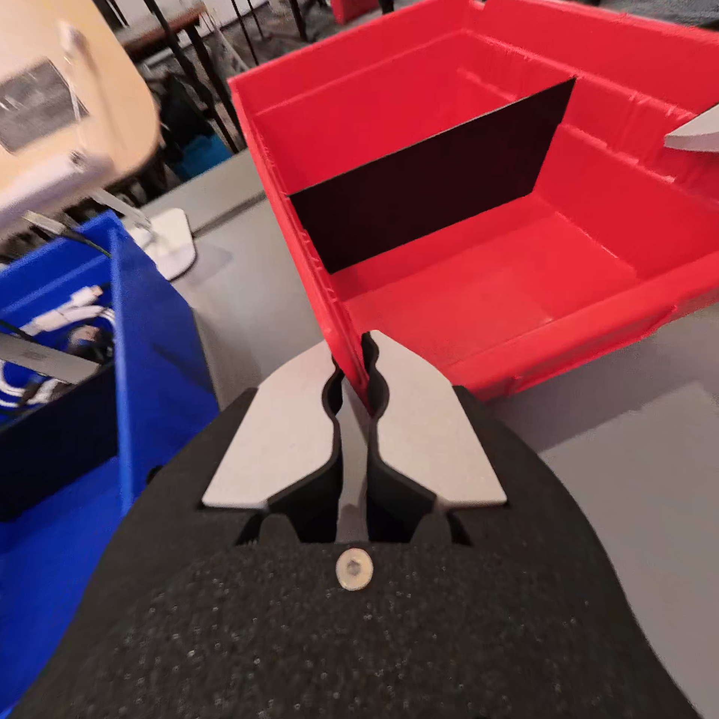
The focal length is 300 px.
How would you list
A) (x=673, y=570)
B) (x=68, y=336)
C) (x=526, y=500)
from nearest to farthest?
1. (x=526, y=500)
2. (x=673, y=570)
3. (x=68, y=336)

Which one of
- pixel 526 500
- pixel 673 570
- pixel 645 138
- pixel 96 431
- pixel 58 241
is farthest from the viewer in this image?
pixel 58 241

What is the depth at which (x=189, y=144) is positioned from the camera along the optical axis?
5.489ft

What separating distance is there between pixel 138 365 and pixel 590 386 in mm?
261

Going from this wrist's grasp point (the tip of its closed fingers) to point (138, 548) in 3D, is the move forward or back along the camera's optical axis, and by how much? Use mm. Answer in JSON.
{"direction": "back", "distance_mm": 88}

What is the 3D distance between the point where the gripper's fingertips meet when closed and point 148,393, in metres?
0.113

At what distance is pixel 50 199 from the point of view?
251 mm

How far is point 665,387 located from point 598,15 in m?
0.212

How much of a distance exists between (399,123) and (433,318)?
0.219 meters

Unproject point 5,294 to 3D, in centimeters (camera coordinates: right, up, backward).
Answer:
(-29.3, 5.4, -25.0)

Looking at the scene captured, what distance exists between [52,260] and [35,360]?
8.3 centimetres

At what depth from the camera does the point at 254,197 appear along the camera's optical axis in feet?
1.352

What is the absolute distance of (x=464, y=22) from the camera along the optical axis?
9.96 inches

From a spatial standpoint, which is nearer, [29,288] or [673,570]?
[673,570]

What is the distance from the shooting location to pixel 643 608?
0.435 ft

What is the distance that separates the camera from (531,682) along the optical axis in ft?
0.126

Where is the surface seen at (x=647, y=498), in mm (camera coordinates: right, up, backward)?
(144, -70, -151)

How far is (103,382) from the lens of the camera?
19.0 cm

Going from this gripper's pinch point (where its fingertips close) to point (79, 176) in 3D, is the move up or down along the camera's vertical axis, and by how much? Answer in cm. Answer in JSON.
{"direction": "up", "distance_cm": 14.0}

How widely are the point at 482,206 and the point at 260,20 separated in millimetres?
6351

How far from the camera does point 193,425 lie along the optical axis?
18.5cm

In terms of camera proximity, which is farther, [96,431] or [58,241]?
[58,241]

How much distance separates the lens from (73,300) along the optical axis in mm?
266

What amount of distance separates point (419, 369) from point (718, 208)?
185 millimetres

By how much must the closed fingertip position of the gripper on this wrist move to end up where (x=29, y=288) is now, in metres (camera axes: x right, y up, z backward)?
(-0.277, 0.050, -0.112)

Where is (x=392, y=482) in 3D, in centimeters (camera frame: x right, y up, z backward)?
(0.7, -2.8, -6.8)

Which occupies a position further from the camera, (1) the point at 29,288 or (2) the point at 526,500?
(1) the point at 29,288
